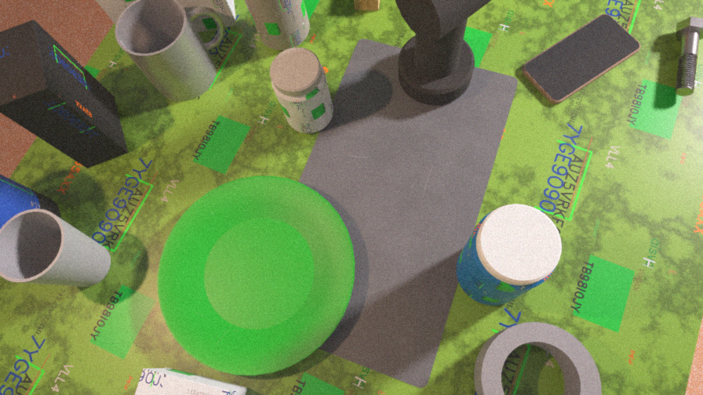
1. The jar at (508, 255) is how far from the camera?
Around 42.8 centimeters
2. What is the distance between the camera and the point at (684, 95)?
Around 61.0 centimeters
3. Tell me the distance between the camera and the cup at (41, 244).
Around 56.8 centimeters
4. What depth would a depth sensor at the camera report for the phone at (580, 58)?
Around 64.0 centimeters
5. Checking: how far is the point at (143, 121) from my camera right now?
Around 67.5 centimeters
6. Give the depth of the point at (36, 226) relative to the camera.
Around 54.7 centimeters
